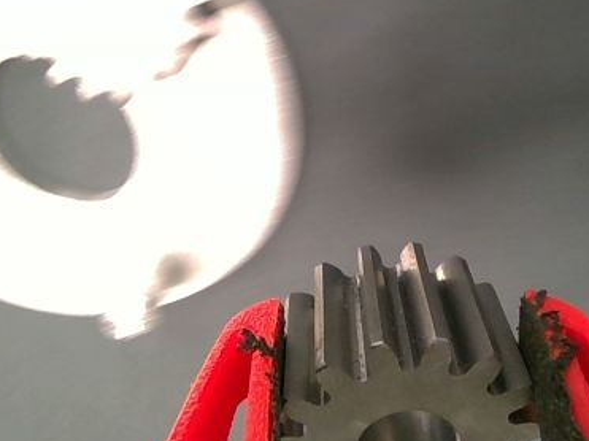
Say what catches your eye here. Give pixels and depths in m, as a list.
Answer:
- smaller gear [405,421]: 0.096 m

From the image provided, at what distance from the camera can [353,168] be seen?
0.181 m

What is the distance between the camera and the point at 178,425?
0.076m

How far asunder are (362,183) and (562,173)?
60mm

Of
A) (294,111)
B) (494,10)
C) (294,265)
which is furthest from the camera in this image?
(294,265)

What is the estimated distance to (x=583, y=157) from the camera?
0.172 meters

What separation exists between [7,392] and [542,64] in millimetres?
226

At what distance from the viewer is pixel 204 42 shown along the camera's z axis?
0.157 metres

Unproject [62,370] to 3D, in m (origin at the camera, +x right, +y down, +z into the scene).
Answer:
(-0.085, 0.054, 0.240)

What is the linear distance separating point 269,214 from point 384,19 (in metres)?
0.068

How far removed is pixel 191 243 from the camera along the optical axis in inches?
7.65

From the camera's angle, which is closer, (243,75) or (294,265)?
(243,75)

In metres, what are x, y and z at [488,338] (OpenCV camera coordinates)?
(0.027, 0.017, 0.086)

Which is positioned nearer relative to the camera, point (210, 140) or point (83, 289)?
point (210, 140)

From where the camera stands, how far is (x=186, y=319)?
0.720ft

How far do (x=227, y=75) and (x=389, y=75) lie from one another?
0.144ft

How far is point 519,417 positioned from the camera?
90 mm

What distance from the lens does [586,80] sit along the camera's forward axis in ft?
0.519
